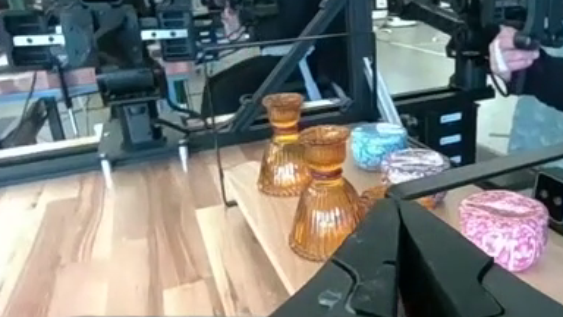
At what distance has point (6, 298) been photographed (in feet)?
1.490

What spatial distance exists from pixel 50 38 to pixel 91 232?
222mm

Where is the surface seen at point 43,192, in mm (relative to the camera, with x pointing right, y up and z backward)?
(-305, -44, -673)

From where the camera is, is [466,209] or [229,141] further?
[229,141]

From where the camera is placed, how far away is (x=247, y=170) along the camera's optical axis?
55.0 cm

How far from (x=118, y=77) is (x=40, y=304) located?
0.350 metres

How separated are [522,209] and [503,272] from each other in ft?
0.959

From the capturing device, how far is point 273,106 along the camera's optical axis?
466 millimetres

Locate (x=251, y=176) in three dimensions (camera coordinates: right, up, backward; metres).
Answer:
(-0.030, -0.020, -0.535)

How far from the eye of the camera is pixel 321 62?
87.1 cm

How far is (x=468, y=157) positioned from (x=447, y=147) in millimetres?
56

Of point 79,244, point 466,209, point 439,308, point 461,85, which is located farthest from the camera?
point 461,85

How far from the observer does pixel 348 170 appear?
0.518 metres

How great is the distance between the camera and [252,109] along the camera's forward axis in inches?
30.57

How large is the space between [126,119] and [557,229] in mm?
598

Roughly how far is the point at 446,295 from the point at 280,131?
1.362 feet

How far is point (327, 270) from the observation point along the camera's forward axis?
0.073 meters

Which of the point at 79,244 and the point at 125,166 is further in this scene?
the point at 125,166

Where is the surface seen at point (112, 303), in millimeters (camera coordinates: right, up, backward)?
(-139, -121, -426)

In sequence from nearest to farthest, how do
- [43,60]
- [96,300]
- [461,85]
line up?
[96,300] < [43,60] < [461,85]

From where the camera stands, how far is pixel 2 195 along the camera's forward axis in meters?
0.683

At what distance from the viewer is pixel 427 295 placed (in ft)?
0.253

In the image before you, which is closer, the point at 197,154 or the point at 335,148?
the point at 335,148
